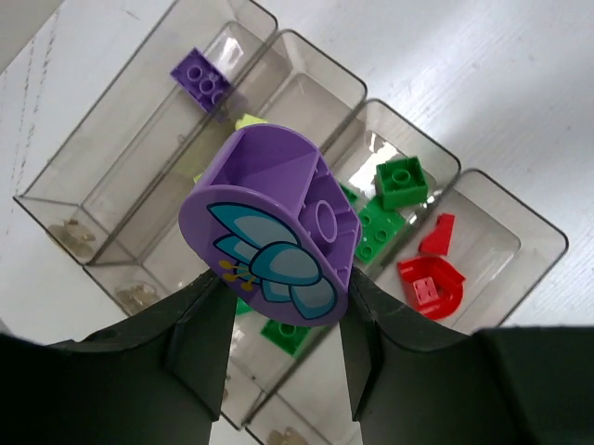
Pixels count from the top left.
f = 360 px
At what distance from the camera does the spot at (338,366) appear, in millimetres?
Roughly 289 millimetres from the viewpoint.

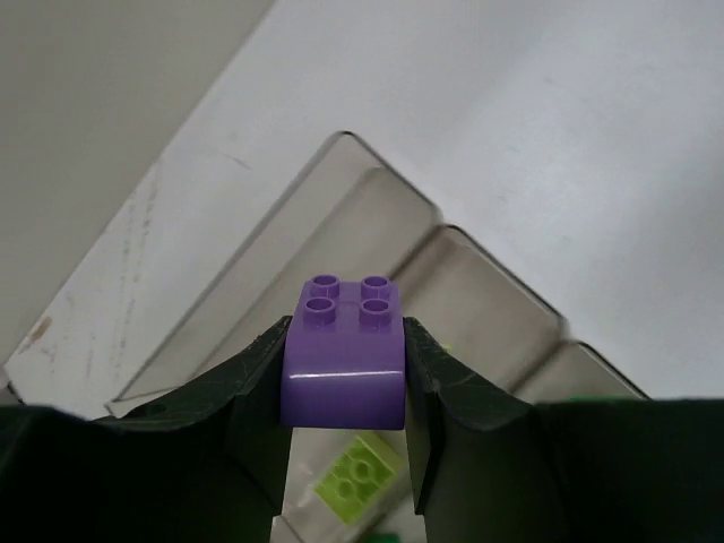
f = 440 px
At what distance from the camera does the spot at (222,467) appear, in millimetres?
Roughly 71 millimetres from the viewpoint.

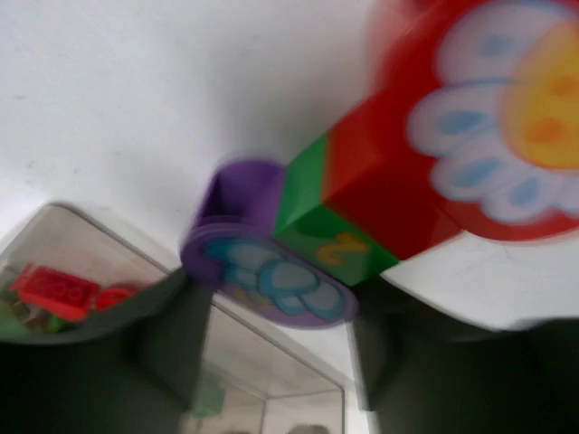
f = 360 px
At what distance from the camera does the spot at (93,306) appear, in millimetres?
Roughly 184 millimetres from the viewpoint.

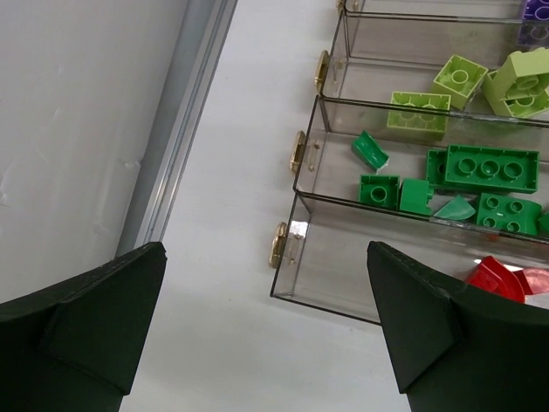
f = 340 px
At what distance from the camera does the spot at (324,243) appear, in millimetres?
Roughly 304 millimetres from the viewpoint.

